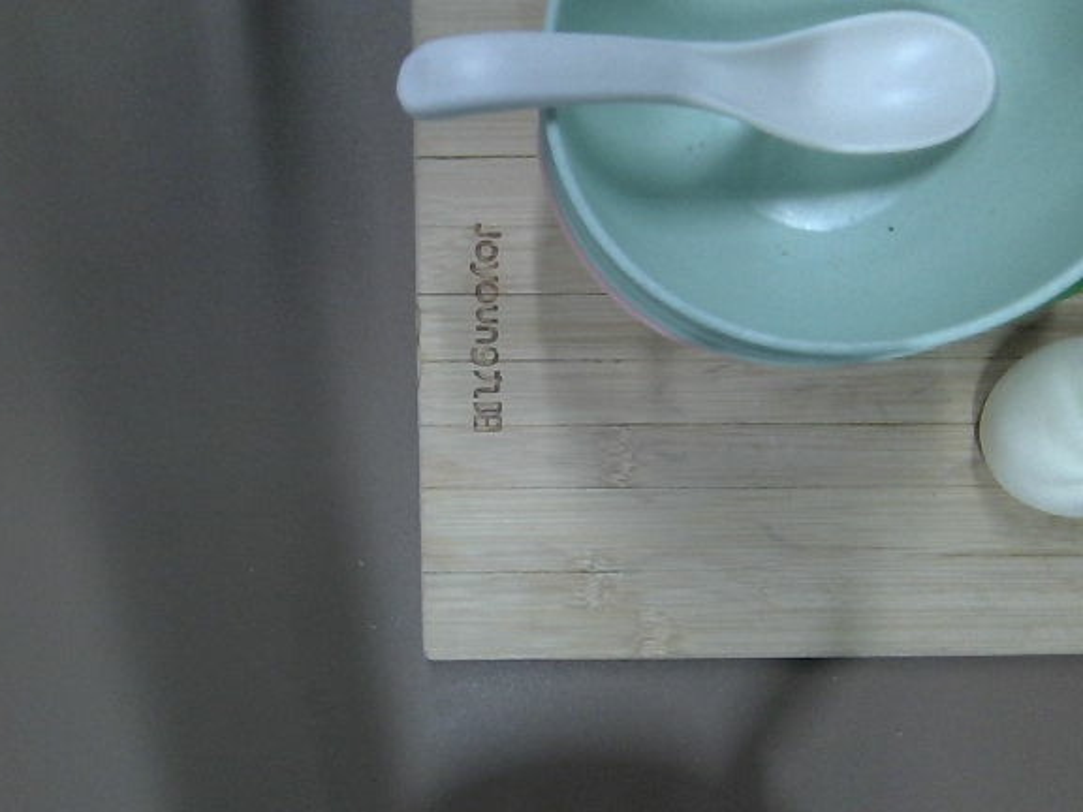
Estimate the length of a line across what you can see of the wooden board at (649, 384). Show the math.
True size ≈ 20.0 cm
Endpoints: (420, 387), (993, 381)
Size in the image = √((993 - 420)² + (387 - 381)²) = 573 px
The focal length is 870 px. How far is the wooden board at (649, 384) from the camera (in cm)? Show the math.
Depth = focal length · true size / size in the image = 870 · 20.0 / 573 = 30.4 cm
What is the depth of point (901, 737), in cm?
33.8
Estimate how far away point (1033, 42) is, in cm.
21.3
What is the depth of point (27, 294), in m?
0.31
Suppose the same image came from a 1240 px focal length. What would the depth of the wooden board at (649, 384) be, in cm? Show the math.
Depth = focal length · true size / size in the image = 1240 · 20.0 / 573 = 43.3 cm
